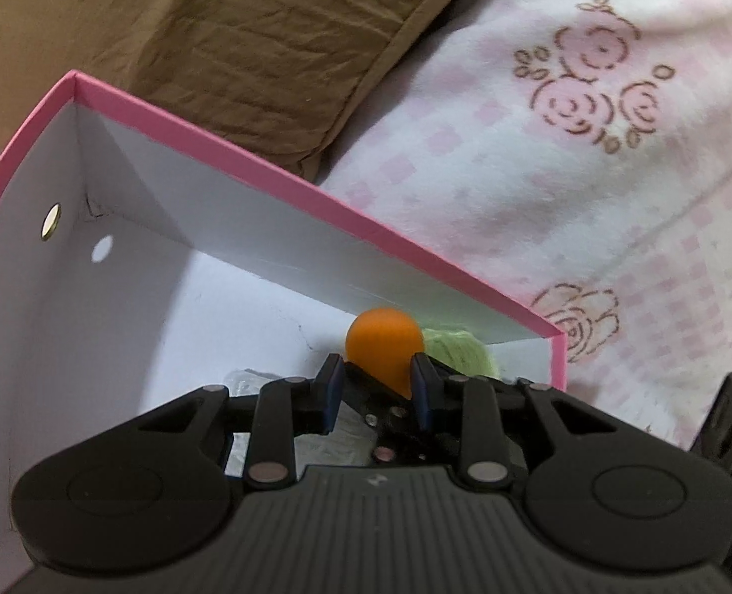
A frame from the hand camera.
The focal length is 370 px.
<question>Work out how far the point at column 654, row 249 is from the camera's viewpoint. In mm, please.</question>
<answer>181 millimeters</answer>
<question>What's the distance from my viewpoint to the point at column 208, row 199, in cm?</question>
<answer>14.0 centimeters</answer>
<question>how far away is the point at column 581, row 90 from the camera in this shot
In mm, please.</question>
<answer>129 millimeters</answer>
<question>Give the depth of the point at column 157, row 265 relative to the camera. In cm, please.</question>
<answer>18.4 centimeters</answer>
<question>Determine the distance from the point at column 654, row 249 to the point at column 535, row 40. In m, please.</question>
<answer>0.145 meters</answer>
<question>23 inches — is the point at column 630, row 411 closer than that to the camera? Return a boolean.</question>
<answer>true</answer>
